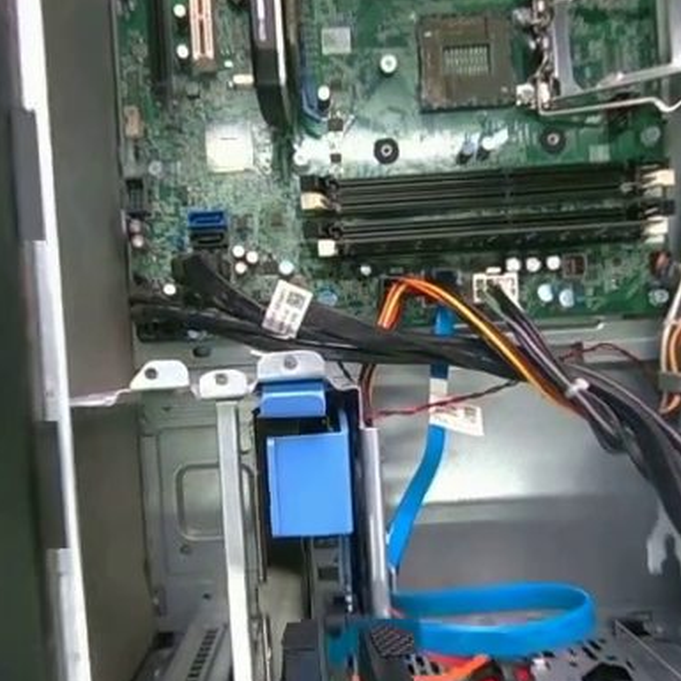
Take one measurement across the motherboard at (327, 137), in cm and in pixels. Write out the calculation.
True size ≈ 24.5 cm
Opposite edges: (121, 137), (664, 137)
Size in the image = 664 - 121 = 543 px
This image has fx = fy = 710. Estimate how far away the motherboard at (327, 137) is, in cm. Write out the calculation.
Depth = focal length · true size / size in the image = 710 · 24.5 / 543 = 32.0 cm
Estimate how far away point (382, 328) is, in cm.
25.8
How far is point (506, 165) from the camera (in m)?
0.315
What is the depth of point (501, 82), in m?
0.314
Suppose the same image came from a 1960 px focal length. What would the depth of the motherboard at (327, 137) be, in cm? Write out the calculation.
Depth = focal length · true size / size in the image = 1960 · 24.5 / 543 = 88.4 cm
